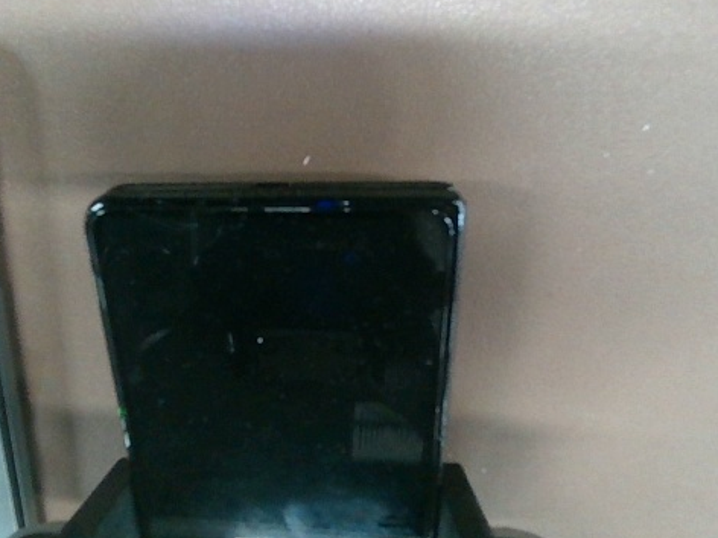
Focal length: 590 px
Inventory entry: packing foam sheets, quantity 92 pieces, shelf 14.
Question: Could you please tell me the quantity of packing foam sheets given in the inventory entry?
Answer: The entry lists 92 pieces of packing foam sheets.

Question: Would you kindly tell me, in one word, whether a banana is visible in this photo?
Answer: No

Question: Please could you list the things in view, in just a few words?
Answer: Black phone-like device, black angled parts, beige-brown surface, greyish edge

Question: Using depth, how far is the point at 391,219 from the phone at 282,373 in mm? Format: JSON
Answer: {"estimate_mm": 41}

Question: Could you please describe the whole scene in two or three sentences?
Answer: A dark, glossy, rectangular device that looks like a phone stands in the lower middle of the view, with black angled parts on either side of its lower end. Behind it is a plain beige-brown surface with a few small pale specks and soft shadows. A greyish edge runs along the lower left side of the photo.

